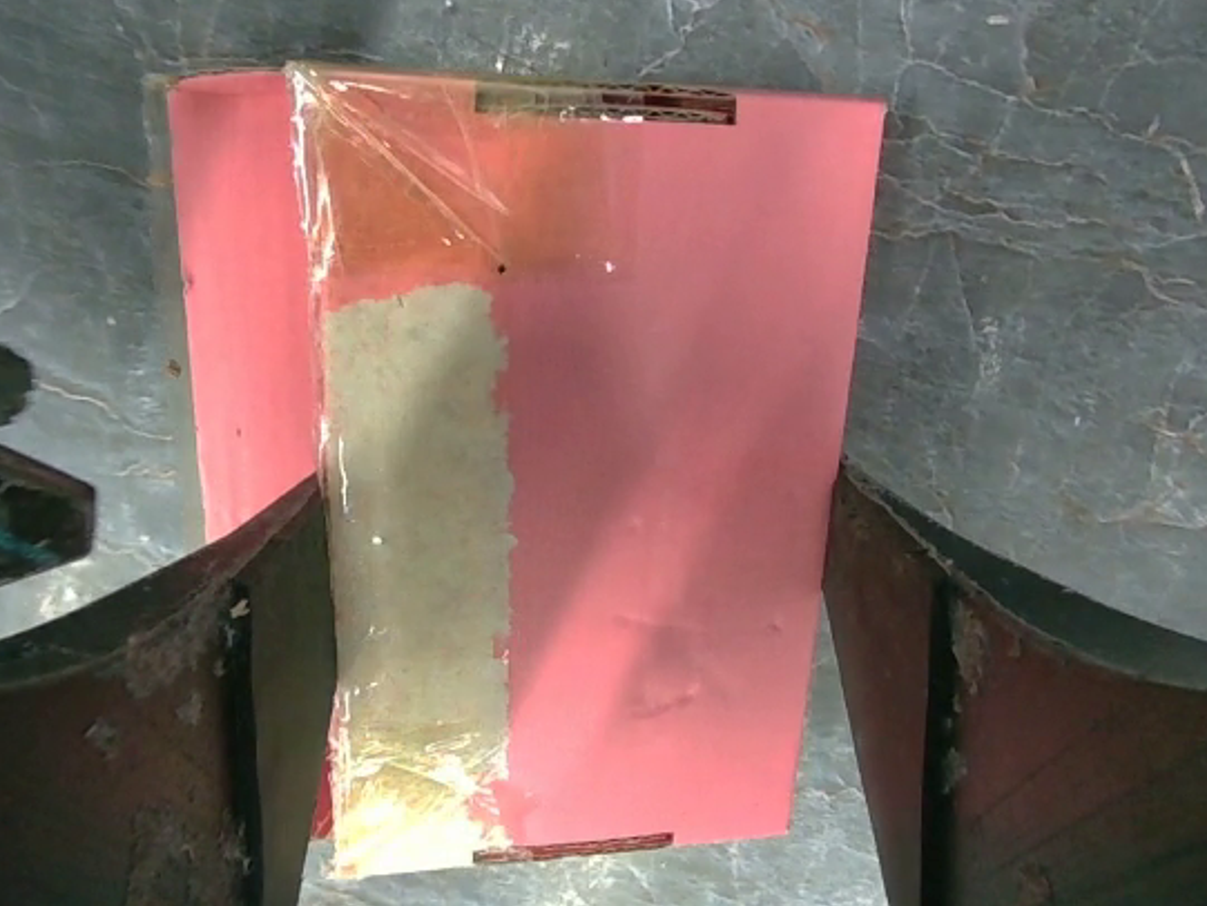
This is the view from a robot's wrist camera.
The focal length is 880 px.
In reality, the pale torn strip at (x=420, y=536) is 25 mm wide.
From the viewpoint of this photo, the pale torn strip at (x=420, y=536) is 127 mm away.
